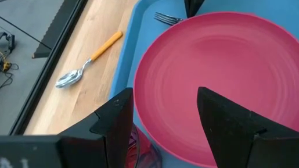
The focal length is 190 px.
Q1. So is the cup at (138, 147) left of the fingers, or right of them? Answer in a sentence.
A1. Relative to my fingers, the cup at (138, 147) is on my left.

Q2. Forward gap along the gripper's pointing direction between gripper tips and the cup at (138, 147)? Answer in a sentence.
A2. The cup at (138, 147) lies ahead of the gripper tips, along the gripper axis, by 5.1cm.

